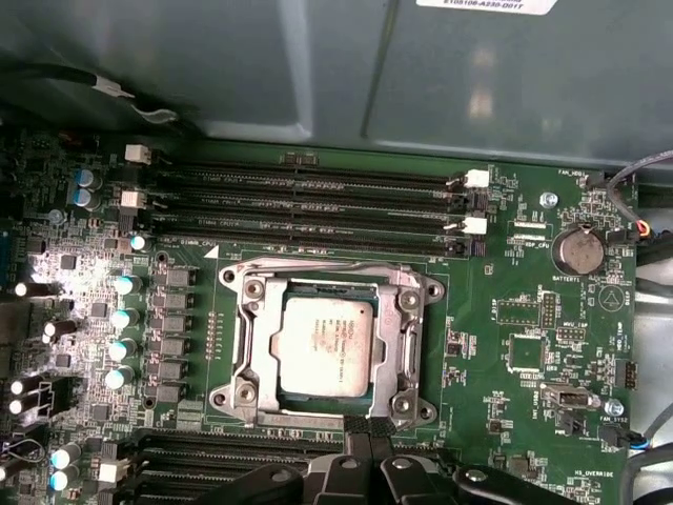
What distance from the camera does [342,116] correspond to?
0.162 m

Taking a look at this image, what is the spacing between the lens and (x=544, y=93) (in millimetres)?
131

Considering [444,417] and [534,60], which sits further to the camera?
[444,417]

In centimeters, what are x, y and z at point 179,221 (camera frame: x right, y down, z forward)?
(-7.3, -1.7, 19.1)

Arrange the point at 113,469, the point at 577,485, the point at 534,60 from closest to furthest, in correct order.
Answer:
the point at 534,60 < the point at 113,469 < the point at 577,485

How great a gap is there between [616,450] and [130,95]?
260 mm

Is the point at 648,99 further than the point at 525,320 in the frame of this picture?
No

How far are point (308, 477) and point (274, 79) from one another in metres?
0.123

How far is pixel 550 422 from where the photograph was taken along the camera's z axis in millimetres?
191

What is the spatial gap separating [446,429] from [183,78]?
0.182 meters

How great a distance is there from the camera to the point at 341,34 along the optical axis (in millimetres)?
108

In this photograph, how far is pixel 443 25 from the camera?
0.332 ft

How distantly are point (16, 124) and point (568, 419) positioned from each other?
291 mm

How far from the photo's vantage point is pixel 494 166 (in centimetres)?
19.6

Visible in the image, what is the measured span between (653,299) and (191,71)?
0.777 feet

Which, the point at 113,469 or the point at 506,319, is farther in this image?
the point at 506,319

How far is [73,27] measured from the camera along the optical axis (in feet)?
0.391

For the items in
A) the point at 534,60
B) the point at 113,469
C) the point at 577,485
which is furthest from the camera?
the point at 577,485

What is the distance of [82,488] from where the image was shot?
0.608ft

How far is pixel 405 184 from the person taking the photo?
192 mm

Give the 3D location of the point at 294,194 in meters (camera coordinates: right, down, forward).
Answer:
(-0.019, -0.029, 0.191)

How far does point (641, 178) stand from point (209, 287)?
216 mm

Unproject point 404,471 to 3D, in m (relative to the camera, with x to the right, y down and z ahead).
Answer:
(0.017, 0.054, 0.105)
